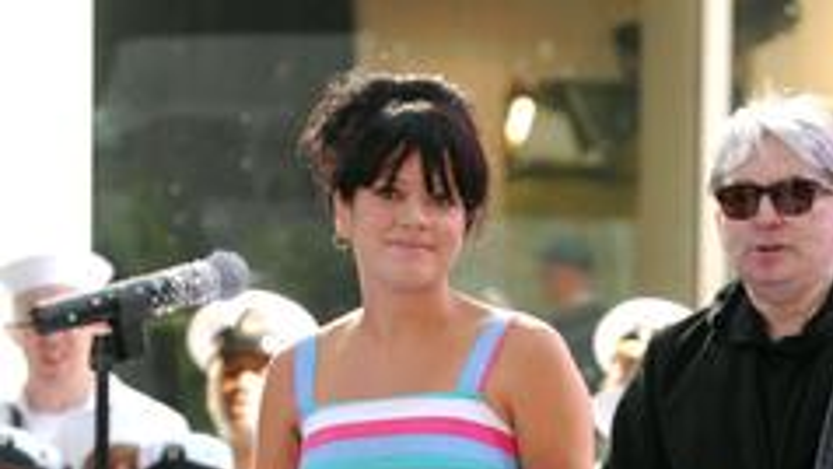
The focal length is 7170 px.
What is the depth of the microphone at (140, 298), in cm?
928.9
